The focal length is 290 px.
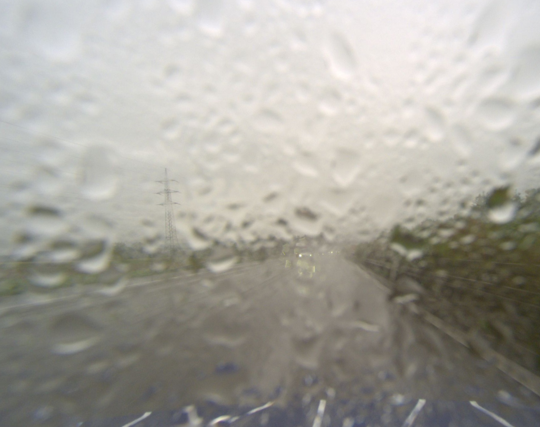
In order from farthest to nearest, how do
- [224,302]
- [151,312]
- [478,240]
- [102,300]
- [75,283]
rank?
[75,283] > [102,300] > [224,302] > [151,312] > [478,240]

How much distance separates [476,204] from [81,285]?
65309 millimetres

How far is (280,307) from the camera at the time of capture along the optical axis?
8.42 meters

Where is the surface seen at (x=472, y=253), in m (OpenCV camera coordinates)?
(5.79, 1.12, 7.38)

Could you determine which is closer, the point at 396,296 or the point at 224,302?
the point at 396,296

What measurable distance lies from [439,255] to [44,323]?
34.9 ft

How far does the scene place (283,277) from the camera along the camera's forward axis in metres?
18.0

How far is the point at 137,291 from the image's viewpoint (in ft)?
47.1

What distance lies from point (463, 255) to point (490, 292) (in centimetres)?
125

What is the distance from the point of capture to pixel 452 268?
6.93 meters

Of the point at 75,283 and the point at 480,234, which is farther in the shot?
the point at 75,283

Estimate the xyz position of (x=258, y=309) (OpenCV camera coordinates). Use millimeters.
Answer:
(-292, 2788, 8309)

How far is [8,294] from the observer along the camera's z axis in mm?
15012

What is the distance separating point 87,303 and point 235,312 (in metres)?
6.28

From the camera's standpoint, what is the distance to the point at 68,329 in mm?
7382

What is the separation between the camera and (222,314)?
809 centimetres

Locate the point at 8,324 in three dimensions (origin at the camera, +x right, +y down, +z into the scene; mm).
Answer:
(-6609, 2973, 8647)

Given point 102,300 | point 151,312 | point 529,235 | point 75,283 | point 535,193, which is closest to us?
point 529,235

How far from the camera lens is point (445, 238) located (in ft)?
30.6

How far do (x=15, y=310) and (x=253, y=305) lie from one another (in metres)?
7.76

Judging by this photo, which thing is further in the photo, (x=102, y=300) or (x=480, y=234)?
(x=102, y=300)

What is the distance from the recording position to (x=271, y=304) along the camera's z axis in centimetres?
903

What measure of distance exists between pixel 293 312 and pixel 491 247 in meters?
5.92
